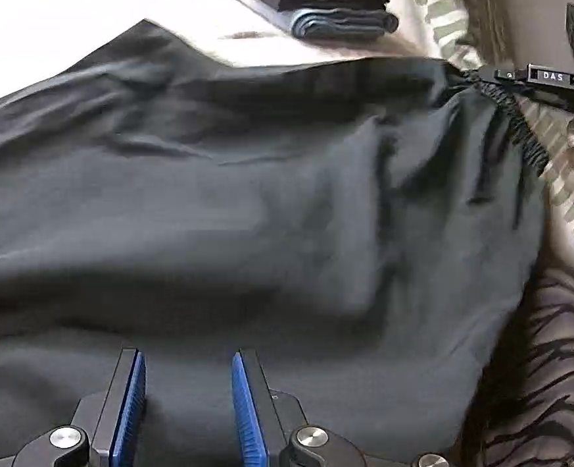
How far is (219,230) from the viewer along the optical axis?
0.167 m

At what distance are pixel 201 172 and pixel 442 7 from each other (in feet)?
2.427

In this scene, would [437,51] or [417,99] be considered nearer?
[417,99]

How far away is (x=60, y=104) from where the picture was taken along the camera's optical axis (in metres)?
0.184

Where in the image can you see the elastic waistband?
(519,122)

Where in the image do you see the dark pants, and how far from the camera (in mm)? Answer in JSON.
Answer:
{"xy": [169, 215], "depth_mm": 167}

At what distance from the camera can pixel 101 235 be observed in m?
0.144

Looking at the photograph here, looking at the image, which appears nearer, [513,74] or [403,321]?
[403,321]

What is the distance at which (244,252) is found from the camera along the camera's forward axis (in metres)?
0.166

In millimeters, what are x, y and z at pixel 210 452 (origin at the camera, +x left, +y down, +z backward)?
(22, 70, -114)

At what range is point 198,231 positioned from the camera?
162mm

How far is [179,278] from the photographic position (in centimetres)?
14.7

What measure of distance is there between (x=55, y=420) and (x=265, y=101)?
0.710 ft

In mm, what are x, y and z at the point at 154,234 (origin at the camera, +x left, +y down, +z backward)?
(52, 0, -152)

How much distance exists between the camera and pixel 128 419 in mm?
78

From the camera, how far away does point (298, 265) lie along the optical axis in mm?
179

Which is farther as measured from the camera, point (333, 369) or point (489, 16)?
point (489, 16)

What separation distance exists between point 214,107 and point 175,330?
0.144 m

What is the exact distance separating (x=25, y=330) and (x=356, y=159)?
20.5 cm
